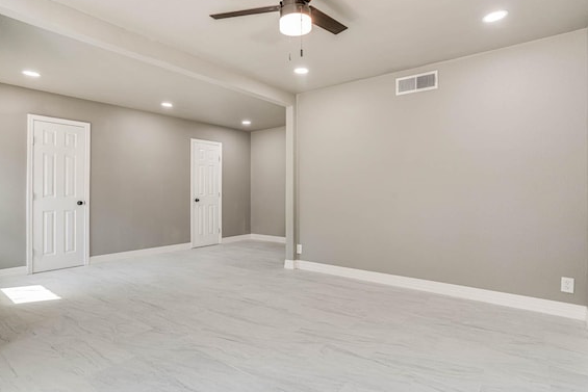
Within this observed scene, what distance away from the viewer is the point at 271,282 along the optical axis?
4.40 m

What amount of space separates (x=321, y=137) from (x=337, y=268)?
1957 mm

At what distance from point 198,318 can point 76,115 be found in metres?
4.18

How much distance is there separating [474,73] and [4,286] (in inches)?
245

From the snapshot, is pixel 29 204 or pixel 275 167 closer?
pixel 29 204

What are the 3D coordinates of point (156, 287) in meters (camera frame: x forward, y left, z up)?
(4.12, 1.72, -1.14)

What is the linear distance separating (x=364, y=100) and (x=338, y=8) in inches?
73.8

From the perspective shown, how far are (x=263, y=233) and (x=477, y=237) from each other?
5.31 meters

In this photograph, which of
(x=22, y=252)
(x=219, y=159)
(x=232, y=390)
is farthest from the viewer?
(x=219, y=159)

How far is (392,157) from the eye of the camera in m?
4.29

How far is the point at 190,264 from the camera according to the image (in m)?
5.44

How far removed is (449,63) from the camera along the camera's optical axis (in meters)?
3.83

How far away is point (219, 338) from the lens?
8.90ft

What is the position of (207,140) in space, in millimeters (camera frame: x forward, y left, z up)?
(7323, 1937, 1240)

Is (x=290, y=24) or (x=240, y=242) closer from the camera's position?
(x=290, y=24)

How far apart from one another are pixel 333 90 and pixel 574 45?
106 inches

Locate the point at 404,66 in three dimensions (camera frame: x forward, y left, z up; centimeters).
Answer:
(403, -136, 161)

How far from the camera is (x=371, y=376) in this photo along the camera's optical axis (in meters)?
2.15

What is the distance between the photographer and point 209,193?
739cm

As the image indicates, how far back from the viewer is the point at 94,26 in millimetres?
2890

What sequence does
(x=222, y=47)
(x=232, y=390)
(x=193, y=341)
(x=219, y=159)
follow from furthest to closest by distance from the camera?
(x=219, y=159)
(x=222, y=47)
(x=193, y=341)
(x=232, y=390)

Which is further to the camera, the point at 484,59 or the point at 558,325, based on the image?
the point at 484,59

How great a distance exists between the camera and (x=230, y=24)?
2980 mm
